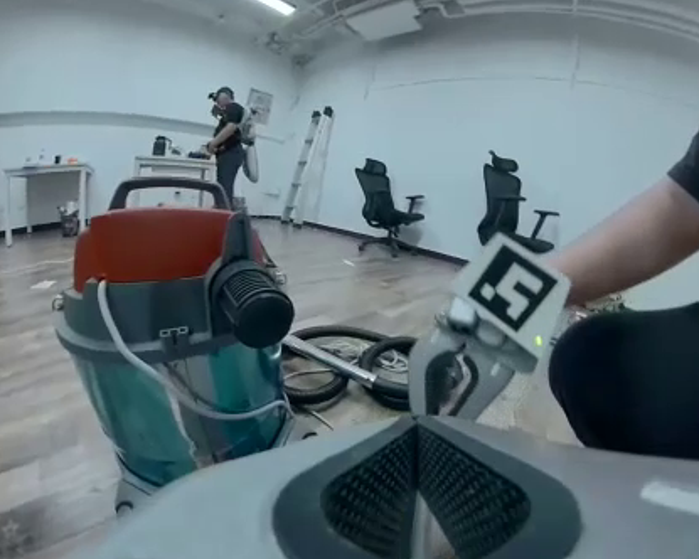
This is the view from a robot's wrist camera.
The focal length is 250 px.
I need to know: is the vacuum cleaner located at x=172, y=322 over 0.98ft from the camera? no
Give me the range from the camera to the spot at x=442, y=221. The camera is 8.4ft from the spot at x=442, y=221.
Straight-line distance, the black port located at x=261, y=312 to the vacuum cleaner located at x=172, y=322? Roughly 0.3ft in a straight line.
